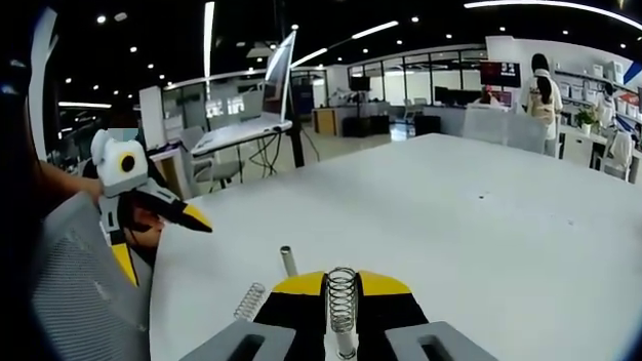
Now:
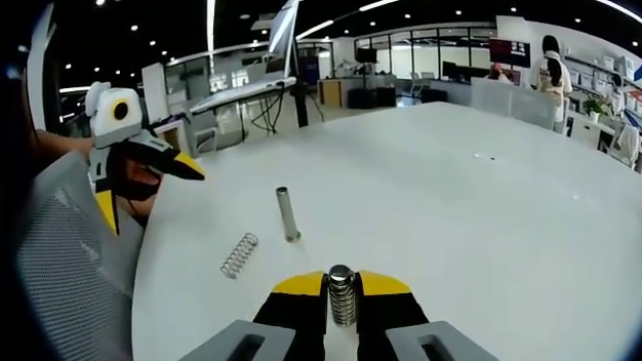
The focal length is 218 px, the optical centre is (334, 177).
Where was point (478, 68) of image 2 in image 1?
[470, 90]
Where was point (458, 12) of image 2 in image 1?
[449, 36]
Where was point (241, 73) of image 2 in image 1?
[237, 100]
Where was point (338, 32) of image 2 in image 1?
[332, 59]
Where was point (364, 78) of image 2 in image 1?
[358, 106]
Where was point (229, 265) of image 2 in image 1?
[240, 311]
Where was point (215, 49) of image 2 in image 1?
[212, 75]
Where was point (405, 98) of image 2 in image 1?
[399, 125]
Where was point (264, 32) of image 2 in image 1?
[259, 60]
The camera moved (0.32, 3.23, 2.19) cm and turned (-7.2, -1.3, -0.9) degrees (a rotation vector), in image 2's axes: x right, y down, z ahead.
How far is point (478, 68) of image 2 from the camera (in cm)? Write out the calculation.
In image 1: (470, 90)
Lens distortion: too large to triangulate
Estimated depth ~ 357.6 cm
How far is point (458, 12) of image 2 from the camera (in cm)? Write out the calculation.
In image 1: (449, 36)
Lens distortion: too large to triangulate
Estimated depth ~ 345.3 cm
